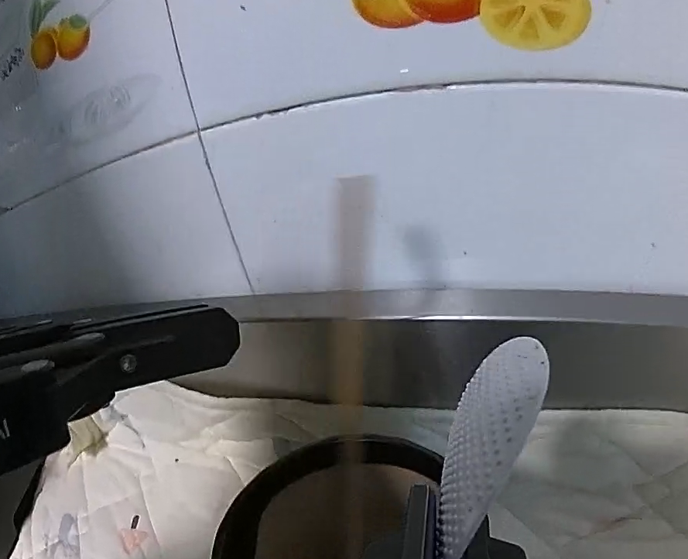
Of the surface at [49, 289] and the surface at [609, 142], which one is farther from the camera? It's the surface at [49, 289].
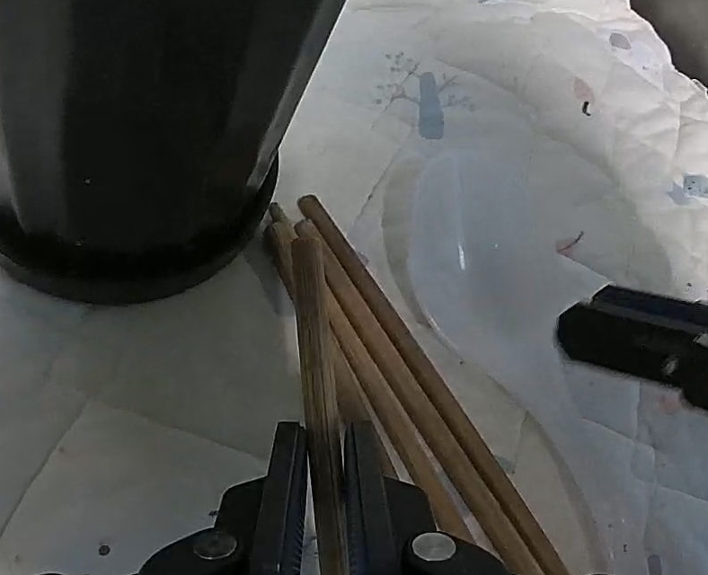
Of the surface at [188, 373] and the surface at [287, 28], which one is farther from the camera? It's the surface at [188, 373].
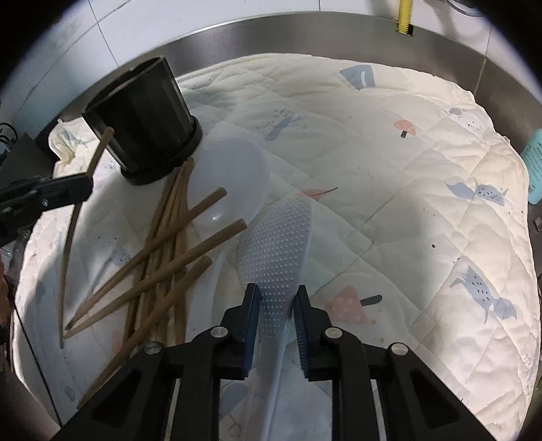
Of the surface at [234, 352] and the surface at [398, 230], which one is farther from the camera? It's the surface at [398, 230].
